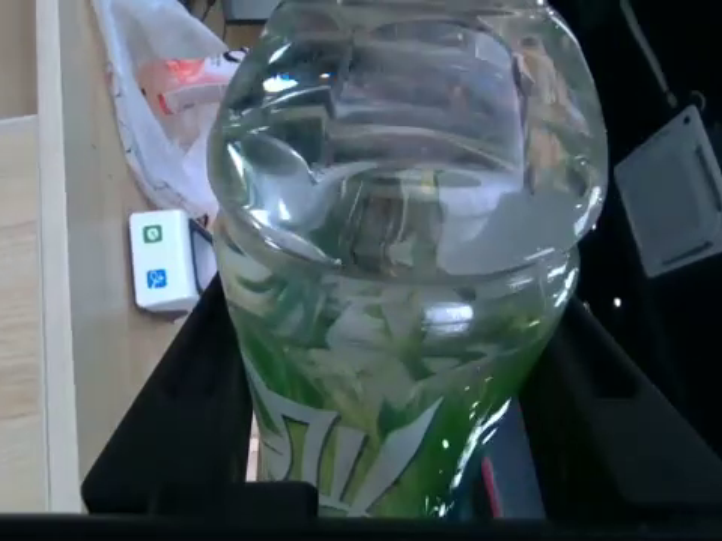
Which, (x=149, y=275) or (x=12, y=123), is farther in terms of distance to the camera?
(x=149, y=275)

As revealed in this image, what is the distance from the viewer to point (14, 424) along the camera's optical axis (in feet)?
0.97

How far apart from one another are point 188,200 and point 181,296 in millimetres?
174

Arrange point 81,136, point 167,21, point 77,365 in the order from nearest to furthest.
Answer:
point 77,365 → point 81,136 → point 167,21

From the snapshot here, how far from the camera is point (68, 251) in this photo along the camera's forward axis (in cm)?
34.9

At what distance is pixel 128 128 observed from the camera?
1.557ft

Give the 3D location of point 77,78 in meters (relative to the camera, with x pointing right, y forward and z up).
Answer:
(-0.245, 0.420, 0.166)

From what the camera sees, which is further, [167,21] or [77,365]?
[167,21]

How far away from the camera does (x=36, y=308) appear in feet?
1.04

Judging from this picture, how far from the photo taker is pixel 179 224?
461 millimetres

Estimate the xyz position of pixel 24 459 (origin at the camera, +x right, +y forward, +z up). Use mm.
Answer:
(-202, 290, -113)

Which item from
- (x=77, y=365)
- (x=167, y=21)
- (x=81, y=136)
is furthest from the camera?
(x=167, y=21)

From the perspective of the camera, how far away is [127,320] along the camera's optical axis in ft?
1.38

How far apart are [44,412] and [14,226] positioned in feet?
0.43

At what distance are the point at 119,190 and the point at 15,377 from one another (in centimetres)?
21.1

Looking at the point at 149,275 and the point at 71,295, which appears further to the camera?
the point at 149,275

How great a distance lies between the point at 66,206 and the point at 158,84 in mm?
288

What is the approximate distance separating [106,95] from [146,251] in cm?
16.2

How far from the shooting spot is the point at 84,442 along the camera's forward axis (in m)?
0.32

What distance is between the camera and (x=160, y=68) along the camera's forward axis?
58.9 centimetres

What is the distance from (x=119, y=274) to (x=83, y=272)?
0.06 m

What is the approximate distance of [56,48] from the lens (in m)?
0.39

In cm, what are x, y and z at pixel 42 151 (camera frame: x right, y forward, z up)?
(-23.2, 35.4, 8.7)
